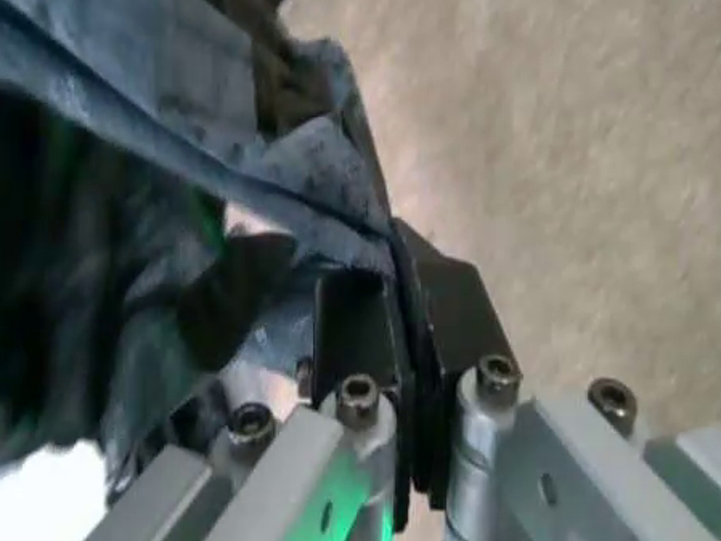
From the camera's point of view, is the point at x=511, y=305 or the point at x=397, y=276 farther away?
point at x=511, y=305
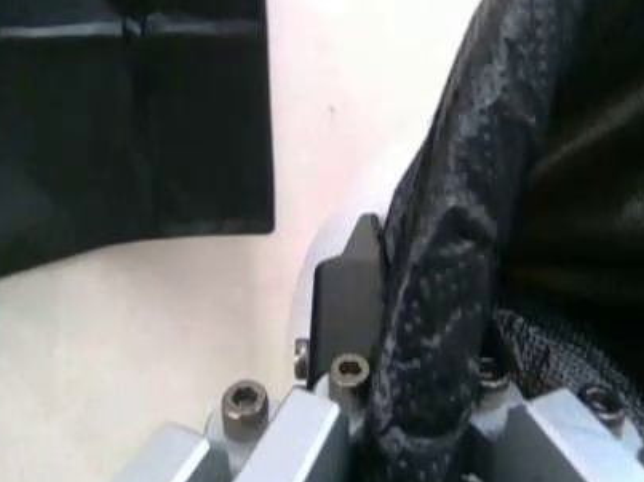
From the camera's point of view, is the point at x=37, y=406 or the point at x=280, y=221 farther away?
point at x=280, y=221
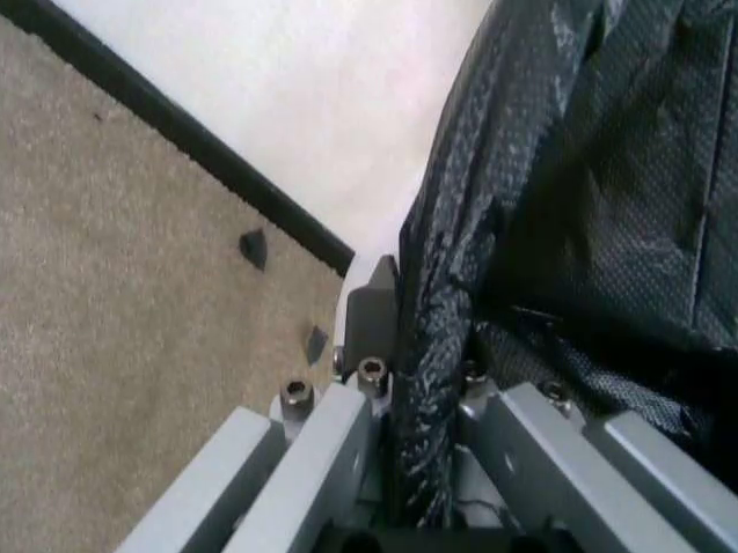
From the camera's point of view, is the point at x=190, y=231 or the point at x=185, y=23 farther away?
point at x=190, y=231
